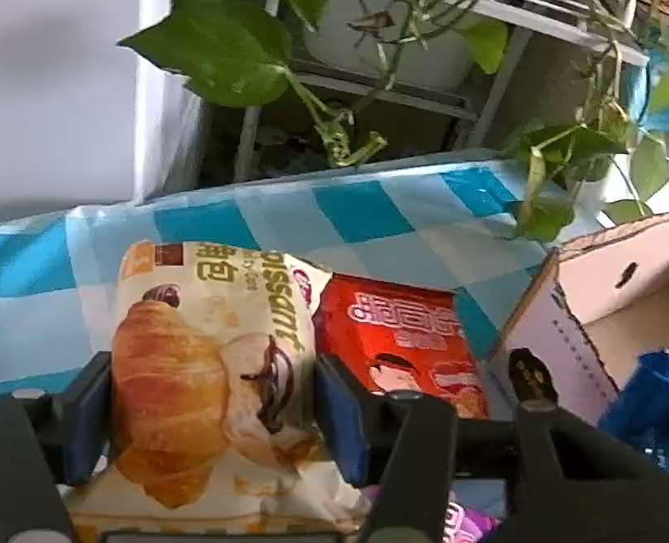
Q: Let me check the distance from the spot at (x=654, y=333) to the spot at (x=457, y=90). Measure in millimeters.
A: 366 mm.
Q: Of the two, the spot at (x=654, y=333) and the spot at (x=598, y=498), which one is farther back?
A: The spot at (x=654, y=333).
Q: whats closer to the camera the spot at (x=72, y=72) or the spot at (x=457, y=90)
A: The spot at (x=72, y=72).
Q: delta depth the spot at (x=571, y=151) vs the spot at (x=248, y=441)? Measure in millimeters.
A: 262 mm.
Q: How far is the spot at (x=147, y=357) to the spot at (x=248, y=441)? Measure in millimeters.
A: 30 mm.
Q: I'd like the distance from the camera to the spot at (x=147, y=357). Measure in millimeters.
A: 132 mm.
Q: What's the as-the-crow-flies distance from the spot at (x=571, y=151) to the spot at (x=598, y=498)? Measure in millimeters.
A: 359 mm.
